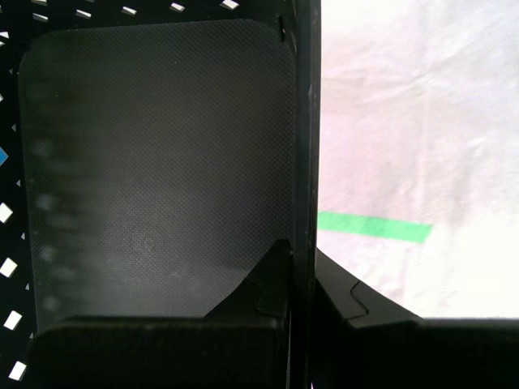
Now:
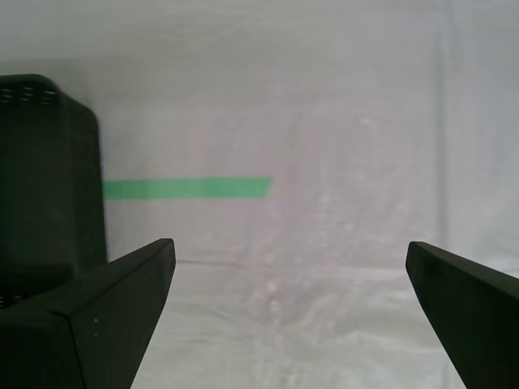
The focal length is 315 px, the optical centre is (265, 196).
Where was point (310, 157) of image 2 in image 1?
[472, 211]
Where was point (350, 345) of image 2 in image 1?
out of view
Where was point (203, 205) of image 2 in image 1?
[361, 241]
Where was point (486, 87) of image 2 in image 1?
out of view
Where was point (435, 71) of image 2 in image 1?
out of view
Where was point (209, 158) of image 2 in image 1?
[372, 199]
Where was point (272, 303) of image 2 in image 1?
hidden
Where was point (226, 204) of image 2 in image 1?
[383, 244]
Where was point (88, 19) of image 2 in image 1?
hidden
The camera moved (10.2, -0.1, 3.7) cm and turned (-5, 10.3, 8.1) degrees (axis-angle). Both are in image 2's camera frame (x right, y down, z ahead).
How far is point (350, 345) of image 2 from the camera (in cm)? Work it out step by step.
In image 1: out of view, so can't triangulate
Depth by eye ≈ 29.5 cm
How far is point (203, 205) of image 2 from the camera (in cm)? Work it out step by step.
In image 1: (361, 241)
Lens distortion: small
Corrected for the turn = (361, 241) rotated by (5, -10.3, -8.1) degrees = (305, 203)
Disparity in x = 305 - 203 = 102 px
Pixels from centre = 305 - 265 = 40 px
Depth = (focal length × move right - pixels from centre × move ahead) / disparity = (315 × 10.2 - 40 × 3.7) / 102 = (3213 - 148) / 102 = 3065 / 102 = 30.0 cm
